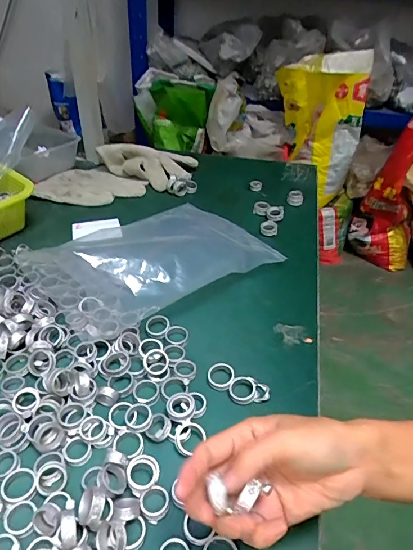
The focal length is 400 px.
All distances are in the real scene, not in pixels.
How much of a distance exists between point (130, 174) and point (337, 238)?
126.2cm

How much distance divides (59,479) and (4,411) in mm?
85

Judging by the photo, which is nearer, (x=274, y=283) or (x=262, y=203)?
(x=274, y=283)

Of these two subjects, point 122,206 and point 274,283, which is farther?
point 122,206

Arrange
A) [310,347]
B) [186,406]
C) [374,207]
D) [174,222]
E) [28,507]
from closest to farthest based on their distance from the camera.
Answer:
[28,507] < [186,406] < [310,347] < [174,222] < [374,207]

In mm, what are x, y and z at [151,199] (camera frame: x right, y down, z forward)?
(-101, -139, 734)

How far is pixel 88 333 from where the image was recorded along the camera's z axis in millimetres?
449

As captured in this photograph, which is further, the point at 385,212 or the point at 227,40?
the point at 227,40

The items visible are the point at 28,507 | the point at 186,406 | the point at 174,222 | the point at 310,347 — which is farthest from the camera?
the point at 174,222

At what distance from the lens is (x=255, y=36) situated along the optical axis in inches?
85.94

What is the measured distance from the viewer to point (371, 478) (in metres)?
0.279

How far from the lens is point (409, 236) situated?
1742mm

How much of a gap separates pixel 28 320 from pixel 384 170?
4.868 ft

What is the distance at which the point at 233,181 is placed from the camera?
763 millimetres

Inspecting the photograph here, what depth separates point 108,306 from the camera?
1.601ft

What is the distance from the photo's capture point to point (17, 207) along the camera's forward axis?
602 mm

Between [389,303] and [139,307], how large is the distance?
4.551 feet

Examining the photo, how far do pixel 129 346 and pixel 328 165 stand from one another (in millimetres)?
1449

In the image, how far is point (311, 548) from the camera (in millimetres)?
311

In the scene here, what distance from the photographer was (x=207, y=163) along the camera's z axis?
0.824 meters

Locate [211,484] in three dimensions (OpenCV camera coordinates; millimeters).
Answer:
(3, 134, 256)

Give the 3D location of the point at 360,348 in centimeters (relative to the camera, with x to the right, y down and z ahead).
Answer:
(54.8, 26.3, 142.4)

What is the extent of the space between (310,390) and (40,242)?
0.436 metres
